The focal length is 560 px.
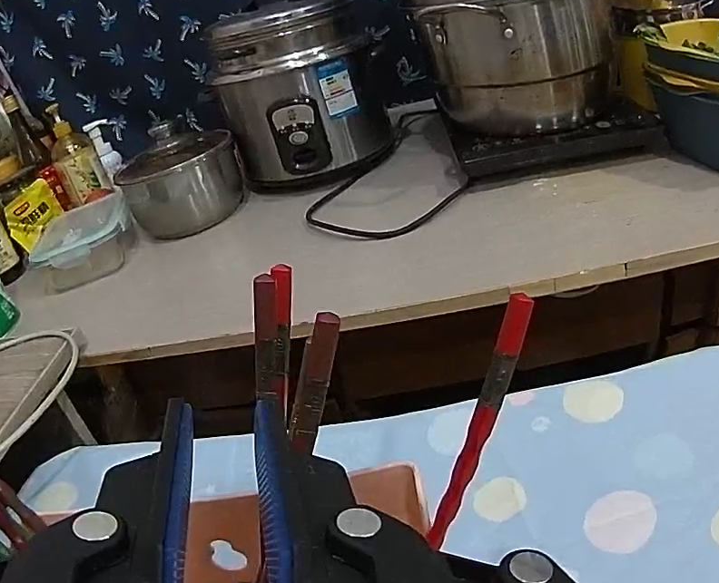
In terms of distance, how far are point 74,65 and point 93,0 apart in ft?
0.503

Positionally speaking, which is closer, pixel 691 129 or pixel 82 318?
pixel 691 129

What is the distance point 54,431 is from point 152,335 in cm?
16.3

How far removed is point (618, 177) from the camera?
61.3cm

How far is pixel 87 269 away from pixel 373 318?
43.2 centimetres

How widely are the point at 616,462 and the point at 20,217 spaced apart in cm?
90.1

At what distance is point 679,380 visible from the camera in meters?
0.382

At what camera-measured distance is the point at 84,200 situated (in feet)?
2.932

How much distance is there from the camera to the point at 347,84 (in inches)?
28.84

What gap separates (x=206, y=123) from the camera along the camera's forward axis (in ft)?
3.501

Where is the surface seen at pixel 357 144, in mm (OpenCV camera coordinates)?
(1, -204, 771)

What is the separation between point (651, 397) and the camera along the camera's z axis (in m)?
0.378

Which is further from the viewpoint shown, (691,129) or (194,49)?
(194,49)

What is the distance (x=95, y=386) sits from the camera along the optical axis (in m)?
0.639

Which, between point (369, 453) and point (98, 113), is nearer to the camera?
point (369, 453)

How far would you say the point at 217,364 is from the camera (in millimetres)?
647

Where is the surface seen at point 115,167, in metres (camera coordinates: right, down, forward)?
(-0.452, -0.237, 0.971)
